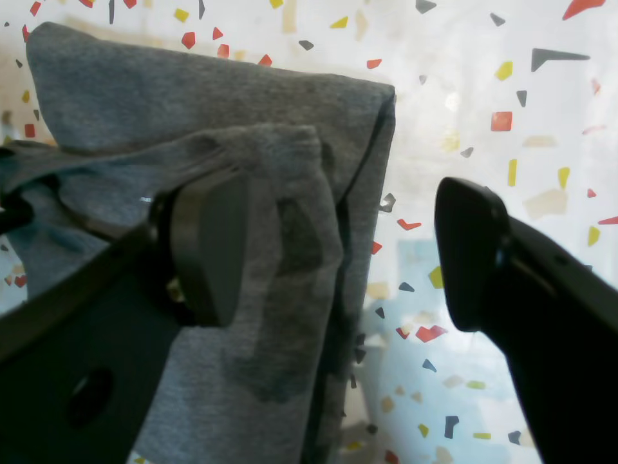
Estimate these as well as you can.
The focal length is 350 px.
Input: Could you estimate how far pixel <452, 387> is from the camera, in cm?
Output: It's roughly 19.2cm from the lens.
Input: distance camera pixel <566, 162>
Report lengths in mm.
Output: Pixel <566, 162> sits about 157mm away.
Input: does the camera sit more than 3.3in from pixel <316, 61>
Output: yep
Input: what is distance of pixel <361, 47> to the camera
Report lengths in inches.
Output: About 7.1in.
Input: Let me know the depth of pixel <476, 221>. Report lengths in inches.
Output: 3.2in or so.
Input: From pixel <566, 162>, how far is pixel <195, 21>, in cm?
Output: approx 21.4cm
